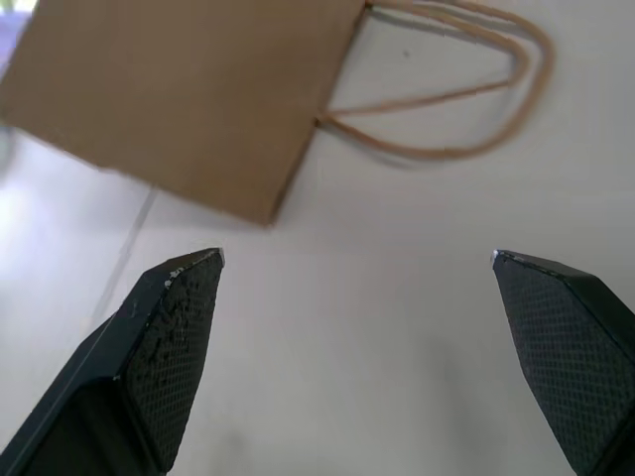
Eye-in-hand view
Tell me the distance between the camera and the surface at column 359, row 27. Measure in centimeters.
approx. 20.4 centimeters
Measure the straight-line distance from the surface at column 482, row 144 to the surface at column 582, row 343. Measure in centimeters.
approx. 10.8 centimeters
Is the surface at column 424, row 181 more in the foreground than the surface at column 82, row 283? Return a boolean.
true
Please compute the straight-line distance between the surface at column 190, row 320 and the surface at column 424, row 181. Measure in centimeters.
approx. 11.7 centimeters
